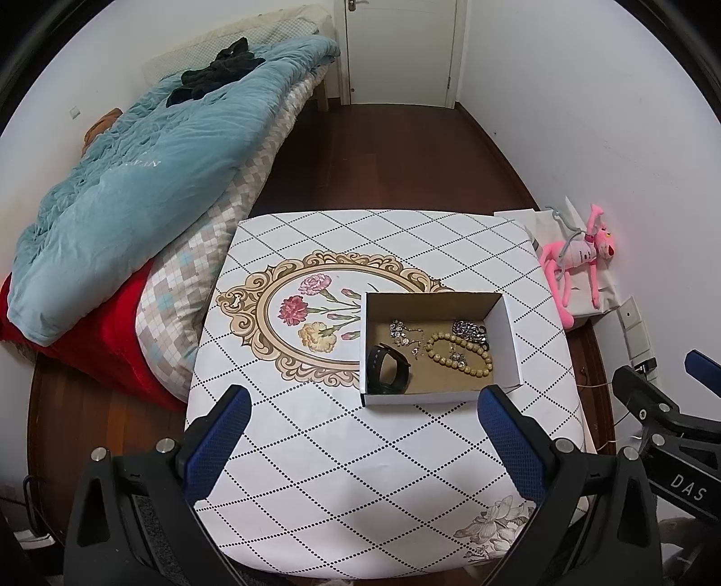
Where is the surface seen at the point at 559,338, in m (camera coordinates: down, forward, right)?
(0.051, 0.354, 0.310)

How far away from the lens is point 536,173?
996 mm

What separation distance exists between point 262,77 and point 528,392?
120.8 centimetres

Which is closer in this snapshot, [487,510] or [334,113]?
[487,510]

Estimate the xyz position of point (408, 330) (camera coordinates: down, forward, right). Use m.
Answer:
(0.033, 0.371, 0.062)

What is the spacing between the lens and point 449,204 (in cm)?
115.6

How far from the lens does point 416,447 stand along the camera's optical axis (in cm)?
29.7

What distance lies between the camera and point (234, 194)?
1.756 feet

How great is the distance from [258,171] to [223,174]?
6.39 inches

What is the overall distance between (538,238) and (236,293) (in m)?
0.911

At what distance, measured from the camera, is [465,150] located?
55.97 inches

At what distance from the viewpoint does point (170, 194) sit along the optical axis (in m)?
0.375

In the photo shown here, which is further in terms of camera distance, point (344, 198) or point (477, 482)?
point (344, 198)

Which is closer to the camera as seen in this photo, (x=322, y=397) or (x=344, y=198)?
(x=322, y=397)

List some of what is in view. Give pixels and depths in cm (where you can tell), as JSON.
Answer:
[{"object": "white cardboard box", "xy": [507, 329], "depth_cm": 30.0}, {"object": "black wristband", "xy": [388, 370]}, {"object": "silver chain", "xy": [469, 331]}, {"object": "blue quilt", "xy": [149, 171], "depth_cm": 34.8}, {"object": "table", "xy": [343, 451], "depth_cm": 29.7}, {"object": "beige bead bracelet", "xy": [460, 356]}]

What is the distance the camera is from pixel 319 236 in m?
0.462

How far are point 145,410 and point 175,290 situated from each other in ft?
2.180

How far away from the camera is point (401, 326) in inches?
14.64
